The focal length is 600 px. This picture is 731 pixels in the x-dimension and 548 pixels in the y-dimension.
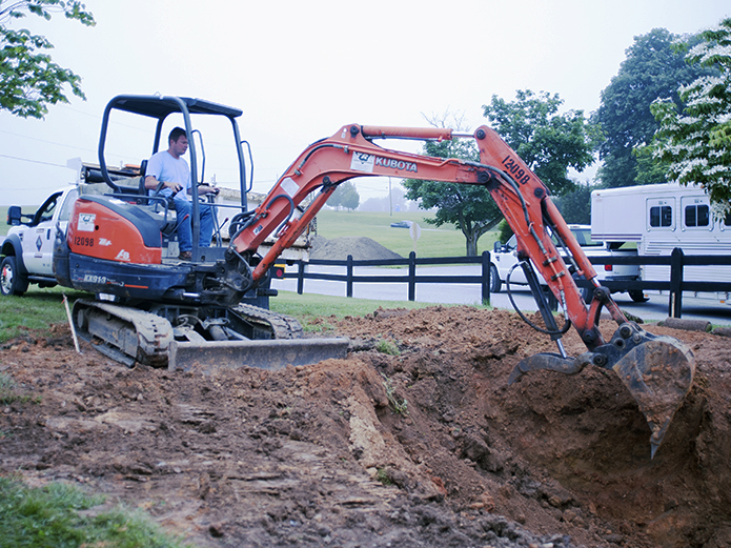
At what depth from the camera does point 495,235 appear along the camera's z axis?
5720 cm

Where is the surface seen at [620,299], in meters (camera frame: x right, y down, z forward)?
(7.00, 0.70, 16.81)

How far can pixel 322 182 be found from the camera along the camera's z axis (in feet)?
19.8

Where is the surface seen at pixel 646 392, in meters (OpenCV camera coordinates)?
(1.98, 0.84, 4.31)

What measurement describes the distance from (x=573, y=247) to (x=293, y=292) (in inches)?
509

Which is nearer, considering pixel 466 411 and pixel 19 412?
pixel 19 412

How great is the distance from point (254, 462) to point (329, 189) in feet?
10.8

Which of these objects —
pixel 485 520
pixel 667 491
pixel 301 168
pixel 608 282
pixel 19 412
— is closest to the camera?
pixel 485 520

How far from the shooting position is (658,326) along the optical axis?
26.7ft

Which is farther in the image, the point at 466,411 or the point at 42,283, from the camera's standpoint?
the point at 42,283

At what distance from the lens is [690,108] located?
686cm

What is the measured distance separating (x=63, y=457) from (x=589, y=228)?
56.6 feet

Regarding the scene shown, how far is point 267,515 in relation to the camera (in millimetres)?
2789

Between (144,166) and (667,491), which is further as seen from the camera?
(144,166)

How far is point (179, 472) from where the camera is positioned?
10.5 feet

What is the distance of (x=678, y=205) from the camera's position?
14489 millimetres

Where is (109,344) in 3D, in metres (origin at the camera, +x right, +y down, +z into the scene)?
(-2.83, 0.78, 6.59)

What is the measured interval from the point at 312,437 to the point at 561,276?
92.5 inches

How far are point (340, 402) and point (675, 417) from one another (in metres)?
2.66

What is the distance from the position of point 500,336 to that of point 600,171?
40.4m

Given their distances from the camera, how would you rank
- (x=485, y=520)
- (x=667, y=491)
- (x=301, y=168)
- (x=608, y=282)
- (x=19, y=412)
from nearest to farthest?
(x=485, y=520), (x=19, y=412), (x=667, y=491), (x=301, y=168), (x=608, y=282)

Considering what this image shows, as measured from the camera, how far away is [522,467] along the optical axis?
503 centimetres

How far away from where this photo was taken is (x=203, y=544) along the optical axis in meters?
2.47
